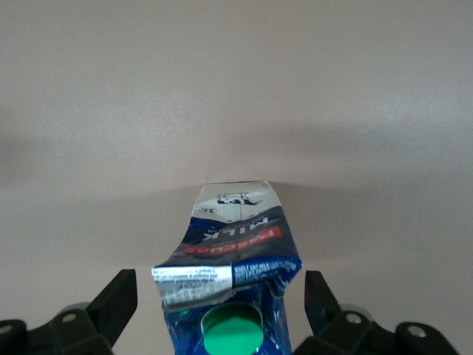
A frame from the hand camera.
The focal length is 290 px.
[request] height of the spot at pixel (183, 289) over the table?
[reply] 195 mm
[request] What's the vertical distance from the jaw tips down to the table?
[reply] 159 mm
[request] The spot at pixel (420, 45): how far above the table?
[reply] 0 mm
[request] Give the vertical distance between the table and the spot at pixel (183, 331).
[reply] 189 mm
